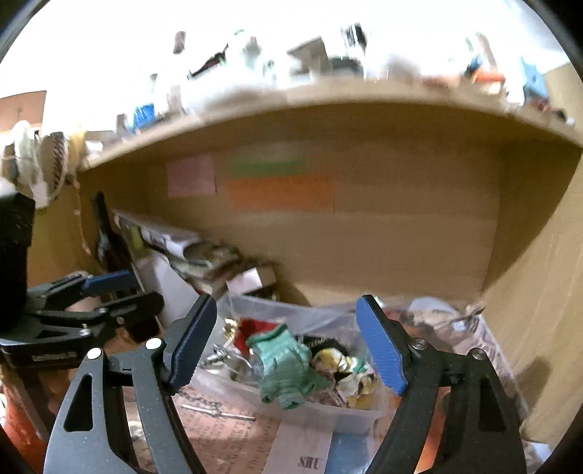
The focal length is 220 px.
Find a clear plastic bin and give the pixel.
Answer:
(321, 412)

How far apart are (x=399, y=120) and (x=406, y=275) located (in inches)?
10.83

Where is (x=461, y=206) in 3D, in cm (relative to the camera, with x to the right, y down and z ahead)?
(29.3, -5.9, 28.8)

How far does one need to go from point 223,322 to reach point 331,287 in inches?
8.40

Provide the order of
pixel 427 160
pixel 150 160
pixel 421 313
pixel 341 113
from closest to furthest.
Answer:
1. pixel 341 113
2. pixel 427 160
3. pixel 421 313
4. pixel 150 160

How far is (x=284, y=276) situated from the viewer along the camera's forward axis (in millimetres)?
453

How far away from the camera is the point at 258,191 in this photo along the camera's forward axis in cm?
41.1

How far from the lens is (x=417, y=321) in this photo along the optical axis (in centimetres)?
37.2

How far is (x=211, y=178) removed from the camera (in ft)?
1.43

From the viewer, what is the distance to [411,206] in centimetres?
32.4

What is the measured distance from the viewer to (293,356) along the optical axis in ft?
0.70

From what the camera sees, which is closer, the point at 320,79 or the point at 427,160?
the point at 320,79

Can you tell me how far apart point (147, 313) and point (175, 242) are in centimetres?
24.7

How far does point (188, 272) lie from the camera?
0.37 meters

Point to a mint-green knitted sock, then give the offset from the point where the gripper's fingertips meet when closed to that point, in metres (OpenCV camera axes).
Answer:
(288,368), offset (0.002, 0.089, 0.069)

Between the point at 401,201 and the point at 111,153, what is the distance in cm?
44.7

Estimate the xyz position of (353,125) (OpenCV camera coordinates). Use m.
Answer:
(0.081, -0.138, 0.233)

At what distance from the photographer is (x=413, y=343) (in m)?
0.07

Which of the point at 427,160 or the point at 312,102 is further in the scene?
the point at 427,160
